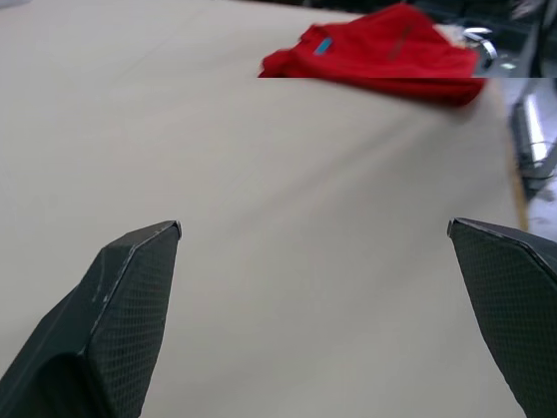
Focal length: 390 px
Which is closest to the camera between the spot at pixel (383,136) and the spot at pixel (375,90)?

the spot at pixel (383,136)

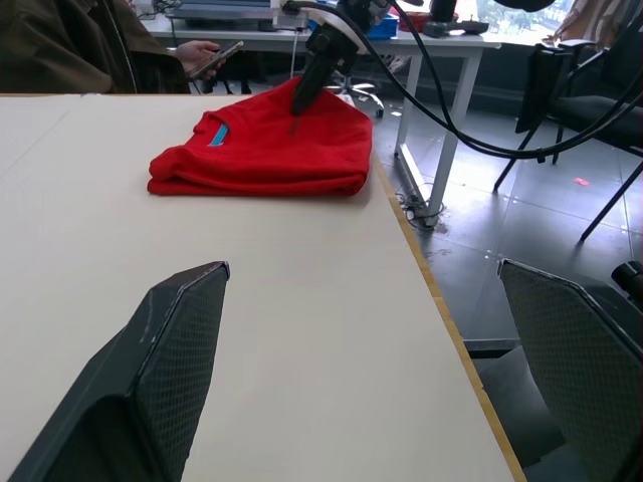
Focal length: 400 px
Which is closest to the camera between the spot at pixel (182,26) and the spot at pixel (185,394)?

the spot at pixel (185,394)

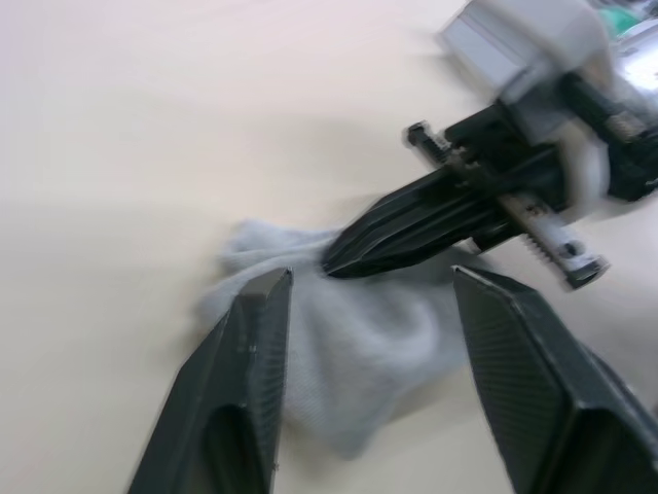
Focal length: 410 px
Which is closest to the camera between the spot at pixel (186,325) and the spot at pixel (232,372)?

the spot at pixel (232,372)

